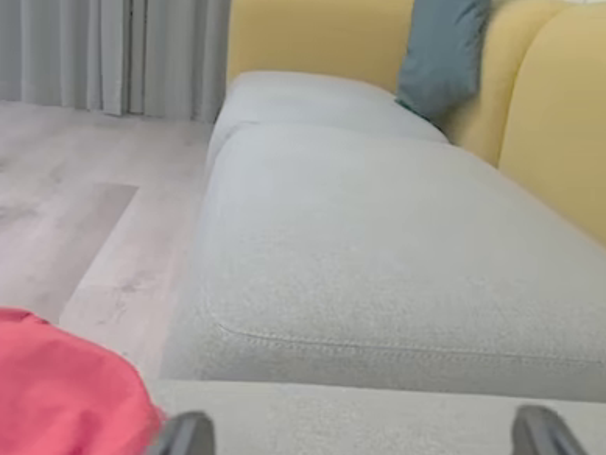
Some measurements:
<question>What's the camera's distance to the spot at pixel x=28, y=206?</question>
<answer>2141 millimetres.</answer>
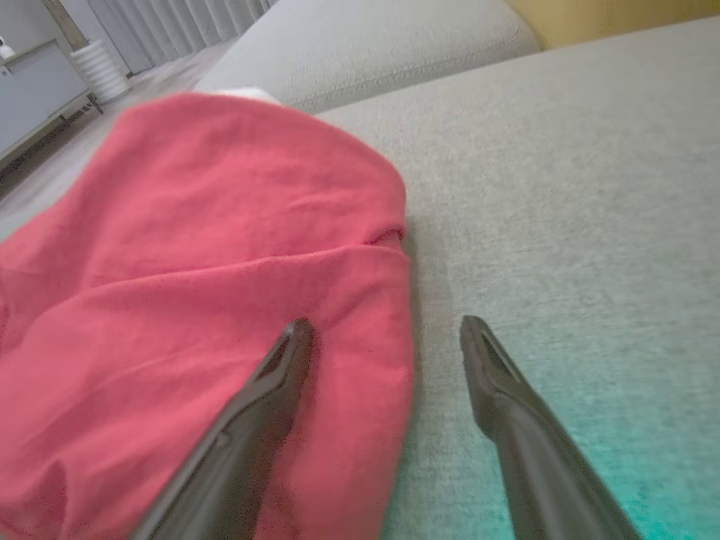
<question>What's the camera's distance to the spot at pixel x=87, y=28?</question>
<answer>3094 millimetres.</answer>
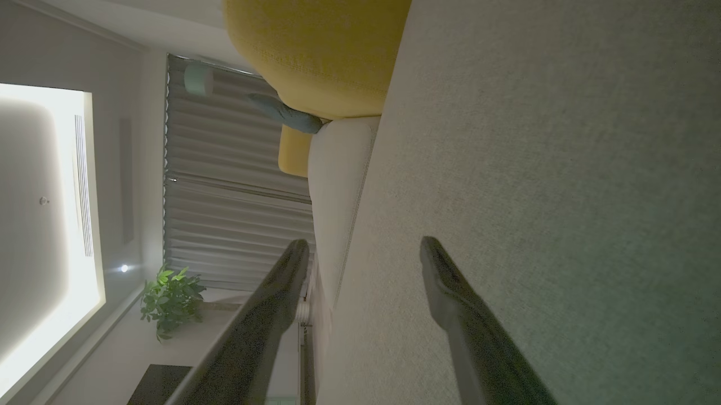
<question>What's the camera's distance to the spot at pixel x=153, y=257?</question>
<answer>3813 millimetres.</answer>
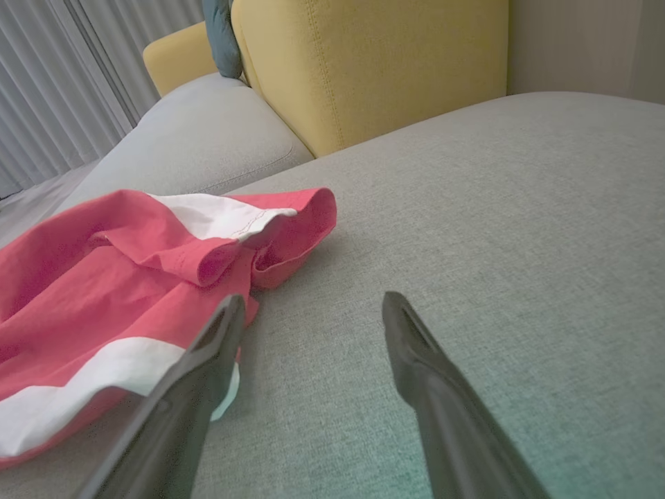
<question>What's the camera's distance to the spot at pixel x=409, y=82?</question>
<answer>515 millimetres.</answer>
